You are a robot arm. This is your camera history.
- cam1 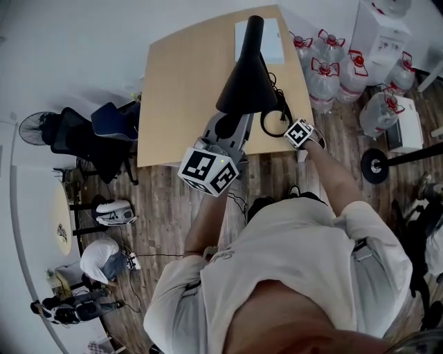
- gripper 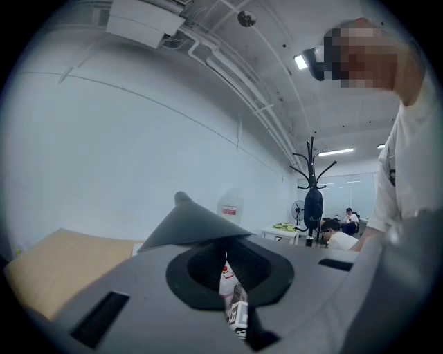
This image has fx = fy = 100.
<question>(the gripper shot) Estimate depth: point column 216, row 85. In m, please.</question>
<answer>Around 1.56m.</answer>
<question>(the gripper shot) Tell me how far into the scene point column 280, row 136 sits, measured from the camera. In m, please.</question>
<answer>Around 2.20m.</answer>
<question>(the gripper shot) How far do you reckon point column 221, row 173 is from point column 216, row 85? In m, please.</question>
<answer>Around 1.67m.</answer>
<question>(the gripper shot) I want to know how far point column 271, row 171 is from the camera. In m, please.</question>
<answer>Around 2.66m.</answer>
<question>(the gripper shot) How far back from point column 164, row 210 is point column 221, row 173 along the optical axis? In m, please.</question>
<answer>Around 0.53m.</answer>
